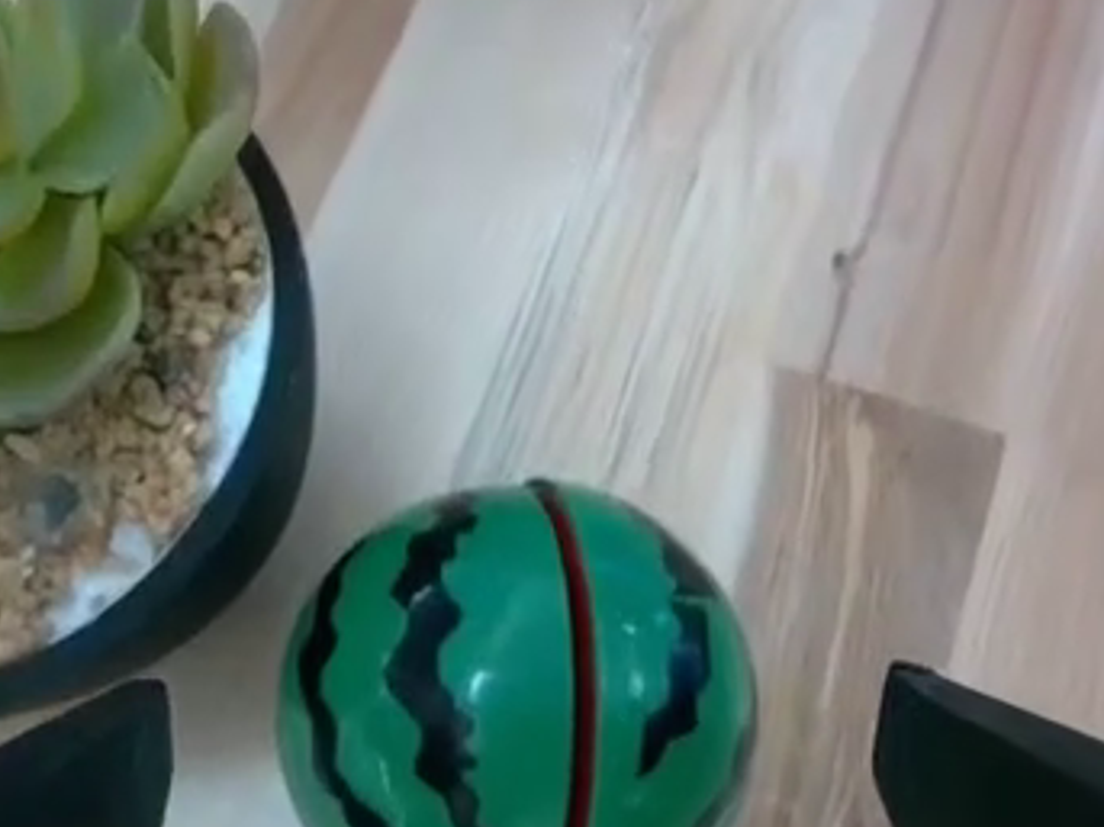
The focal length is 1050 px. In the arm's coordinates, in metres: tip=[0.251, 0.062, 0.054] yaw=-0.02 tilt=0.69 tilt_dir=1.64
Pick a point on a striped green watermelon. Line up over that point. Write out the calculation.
Striped green watermelon: at (519, 699)
Going straight down, the gripper lands at: (514, 729)
Offset right in the image ≈ 0.001 m
Offset up in the image ≈ 0.003 m
Image right, in the arm's axes = (cos(yaw), sin(yaw)) = (cos(-0.02), sin(-0.02)) = (1.000, -0.020)
Image up, in the arm's axes = (-sin(yaw), cos(yaw)) = (0.020, 1.000)
Move = offset right * image right + offset up * image up = 0.001 * (1.000, -0.020) + 0.003 * (0.020, 1.000) = (0.001, 0.003) m
Goal = tip + move = (0.251, 0.062) + (0.001, 0.003) = (0.252, 0.065) m
Length of the move = sqrt(0.001^2 + 0.003^2) = 0.003 m
Lined up to begin with (within 0.02 m)? 0.003 < 0.02, so yes
